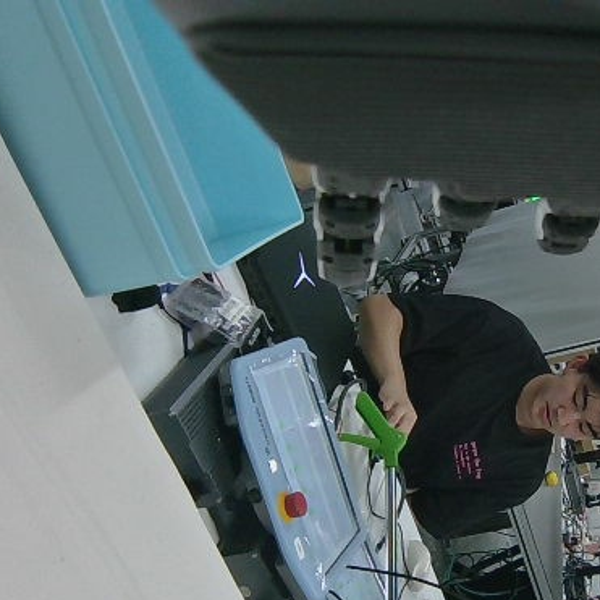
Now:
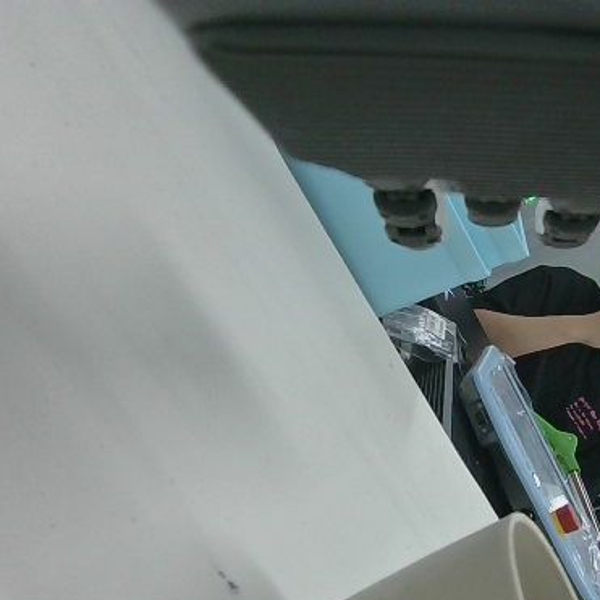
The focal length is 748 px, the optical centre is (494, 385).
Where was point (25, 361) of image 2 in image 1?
out of view
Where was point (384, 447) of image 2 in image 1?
[13, 407]
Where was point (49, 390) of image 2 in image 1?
out of view
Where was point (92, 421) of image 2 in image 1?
out of view
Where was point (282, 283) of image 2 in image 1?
out of view
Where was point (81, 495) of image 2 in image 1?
out of view
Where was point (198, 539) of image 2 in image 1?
out of view
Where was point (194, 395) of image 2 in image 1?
out of view
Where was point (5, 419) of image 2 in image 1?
out of view
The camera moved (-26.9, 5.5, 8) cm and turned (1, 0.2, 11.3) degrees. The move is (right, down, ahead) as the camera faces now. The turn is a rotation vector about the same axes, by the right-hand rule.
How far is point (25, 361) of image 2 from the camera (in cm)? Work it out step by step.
Same point in image 1: out of view, so can't triangulate
Depth ≈ 21.8 cm
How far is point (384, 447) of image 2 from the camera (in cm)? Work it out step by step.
Same point in image 1: (13, 407)
Lens distortion: small
Without the rotation = (13, 407) rotated by (-1, -0.2, -11.3) degrees = (23, 515)
Disparity in x = 23 − 384 = -361 px
Pixels from centre = 23 − 494 = -471 px
Depth = (focal length × move right − pixels from centre × move ahead) ÷ disparity = (748 × (-26.9) − (-471) × 8) ÷ (-361) = (-20121.2 − (-3768)) ÷ (-361) = -16353.2 ÷ (-361) = 45.3 cm
